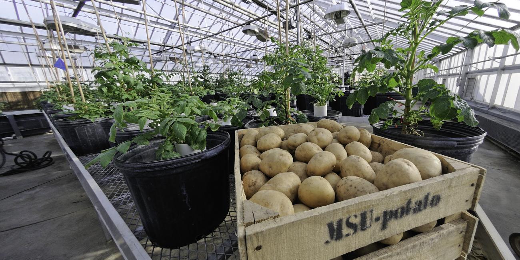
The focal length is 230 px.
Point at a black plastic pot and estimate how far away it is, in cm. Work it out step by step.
Pixel: (179, 191)
Edge pixels: (133, 199), (228, 181)
Span in pixels = √((228 − 133)² + (199 − 181)²) = 97 px
Real span ≈ 24.5 cm
Depth = focal length × real span ÷ span in pixels = 230 × 24.5 ÷ 97 = 58.1 cm
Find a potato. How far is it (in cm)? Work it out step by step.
Pixel: (421, 161)
Edge pixels: (398, 150), (442, 171)
Span in pixels = √((442 − 398)² + (171 − 150)²) = 49 px
Real span ≈ 9.3 cm
Depth = focal length × real span ÷ span in pixels = 230 × 9.3 ÷ 49 = 43.7 cm
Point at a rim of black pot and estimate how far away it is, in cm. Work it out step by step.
Pixel: (171, 161)
Edge pixels: (114, 163), (229, 145)
Span in pixels = √((229 − 114)² + (163 − 145)²) = 116 px
Real span ≈ 27.6 cm
Depth = focal length × real span ÷ span in pixels = 230 × 27.6 ÷ 116 = 54.7 cm
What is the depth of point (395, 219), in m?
0.37
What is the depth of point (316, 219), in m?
0.33
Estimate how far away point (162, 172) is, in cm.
52.5
